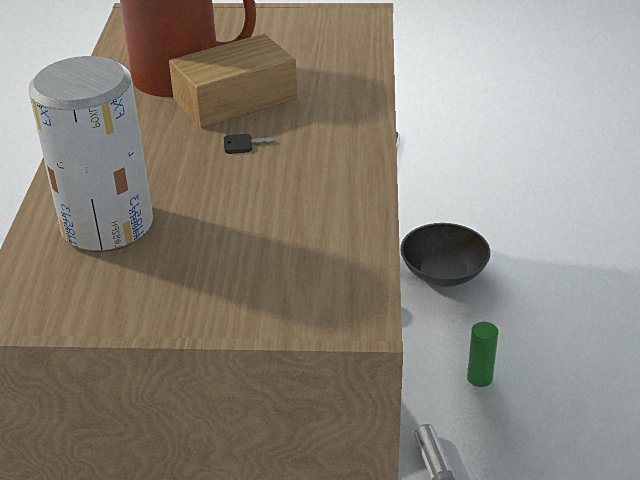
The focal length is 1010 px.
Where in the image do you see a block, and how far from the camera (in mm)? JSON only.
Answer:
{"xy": [233, 80], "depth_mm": 818}

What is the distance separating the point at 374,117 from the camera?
0.836 meters

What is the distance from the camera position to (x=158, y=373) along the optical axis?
0.640 m

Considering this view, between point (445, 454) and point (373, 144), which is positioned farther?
point (445, 454)

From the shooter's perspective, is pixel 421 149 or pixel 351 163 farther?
pixel 421 149

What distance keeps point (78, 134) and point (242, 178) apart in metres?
0.163

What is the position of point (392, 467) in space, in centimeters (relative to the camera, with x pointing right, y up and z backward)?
(5.0, -15.5, -68.7)

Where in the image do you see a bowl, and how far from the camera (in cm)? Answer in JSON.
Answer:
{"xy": [445, 253], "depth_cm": 117.4}

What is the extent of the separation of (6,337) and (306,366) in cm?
19.1

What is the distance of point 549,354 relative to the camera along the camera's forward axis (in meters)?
1.048

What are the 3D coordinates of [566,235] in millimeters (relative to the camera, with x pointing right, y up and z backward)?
(295, 5, -1204)

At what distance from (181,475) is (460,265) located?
0.541 meters

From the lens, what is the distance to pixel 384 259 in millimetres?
690

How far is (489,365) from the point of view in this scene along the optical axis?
996mm

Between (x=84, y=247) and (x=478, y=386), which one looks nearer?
(x=84, y=247)

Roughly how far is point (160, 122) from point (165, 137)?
0.024m

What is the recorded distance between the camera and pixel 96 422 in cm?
67.2

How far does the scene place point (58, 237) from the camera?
71.8 cm

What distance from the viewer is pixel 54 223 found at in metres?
0.731
